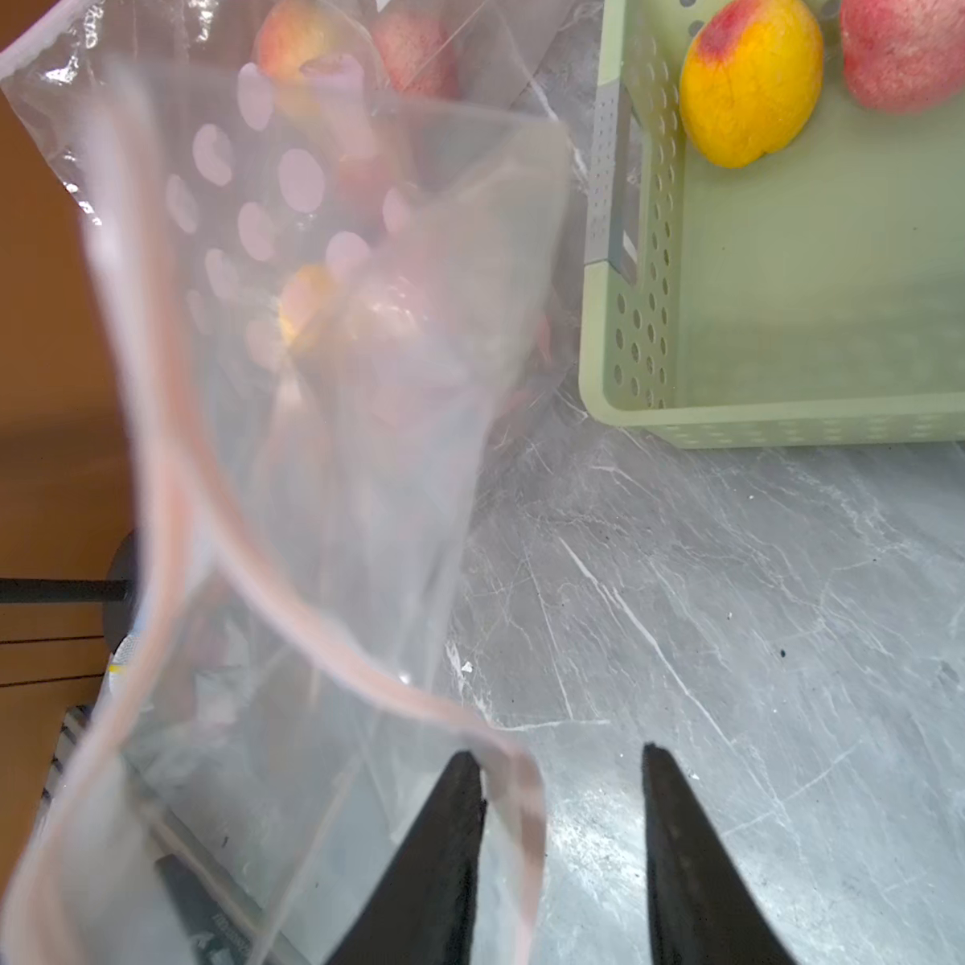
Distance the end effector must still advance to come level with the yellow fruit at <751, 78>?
around 217 millimetres
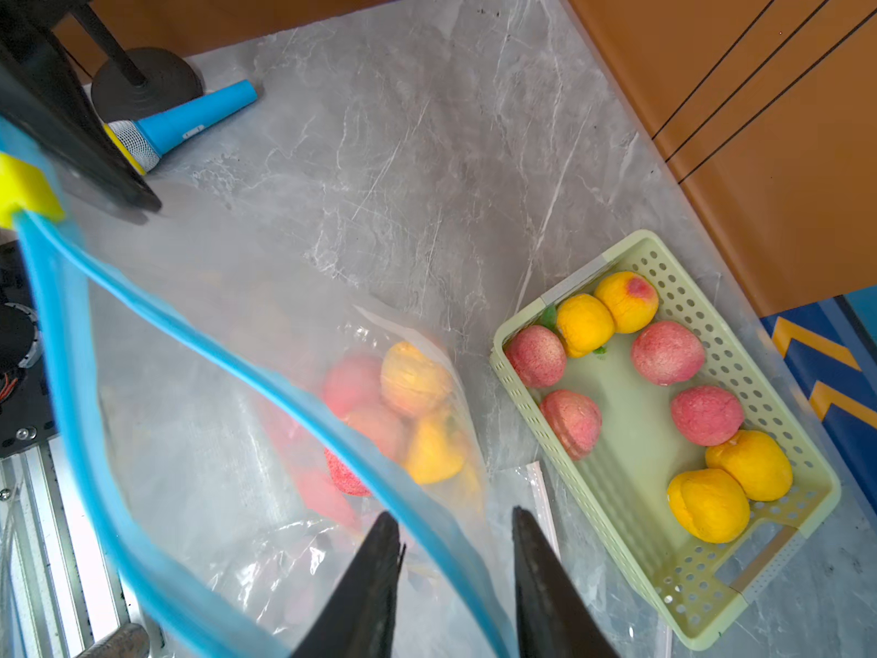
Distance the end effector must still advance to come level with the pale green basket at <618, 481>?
around 223 millimetres
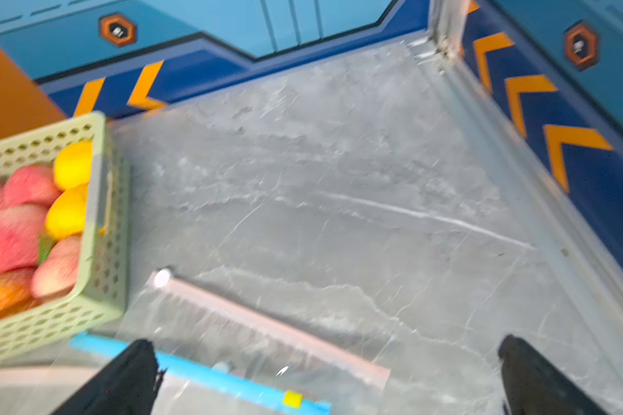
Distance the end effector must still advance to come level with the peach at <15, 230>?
around 222 millimetres
